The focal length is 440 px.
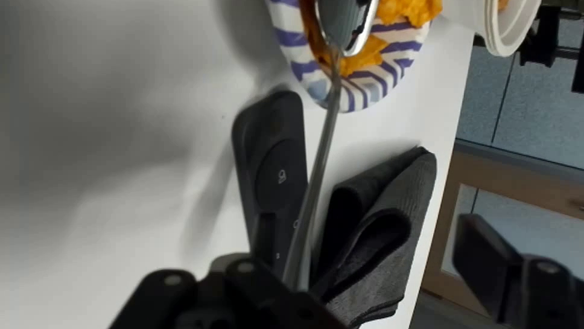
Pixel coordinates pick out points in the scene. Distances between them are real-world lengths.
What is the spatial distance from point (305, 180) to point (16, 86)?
0.155 metres

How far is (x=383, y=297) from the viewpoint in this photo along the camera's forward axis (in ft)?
1.307

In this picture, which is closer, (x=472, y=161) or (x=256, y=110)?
(x=256, y=110)

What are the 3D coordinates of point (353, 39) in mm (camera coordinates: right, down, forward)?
(28, -56, 204)

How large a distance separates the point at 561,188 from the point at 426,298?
120.7 centimetres

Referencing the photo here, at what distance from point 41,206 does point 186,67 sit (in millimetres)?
73

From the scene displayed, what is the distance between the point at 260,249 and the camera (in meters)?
0.133

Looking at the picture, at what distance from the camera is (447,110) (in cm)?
43.5

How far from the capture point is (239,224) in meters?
0.226

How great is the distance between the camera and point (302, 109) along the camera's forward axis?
0.757 ft

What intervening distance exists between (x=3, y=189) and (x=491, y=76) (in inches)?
88.74

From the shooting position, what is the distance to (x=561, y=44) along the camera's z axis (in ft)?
1.996

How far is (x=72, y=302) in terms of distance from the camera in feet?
0.529

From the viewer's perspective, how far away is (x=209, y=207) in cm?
20.5

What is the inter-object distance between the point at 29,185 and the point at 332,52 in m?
0.127

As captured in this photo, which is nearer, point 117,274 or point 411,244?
point 117,274

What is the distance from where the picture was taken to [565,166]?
209.1cm

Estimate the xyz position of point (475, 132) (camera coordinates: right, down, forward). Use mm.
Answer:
(921, -160, 2260)

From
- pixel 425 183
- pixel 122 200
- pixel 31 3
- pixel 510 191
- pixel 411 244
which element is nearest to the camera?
pixel 31 3

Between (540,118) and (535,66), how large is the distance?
242mm

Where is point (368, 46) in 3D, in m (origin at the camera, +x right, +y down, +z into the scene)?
(0.038, -0.059, 0.226)

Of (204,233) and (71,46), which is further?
(204,233)

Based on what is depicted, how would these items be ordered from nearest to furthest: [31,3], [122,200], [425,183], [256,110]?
[31,3] < [122,200] < [256,110] < [425,183]
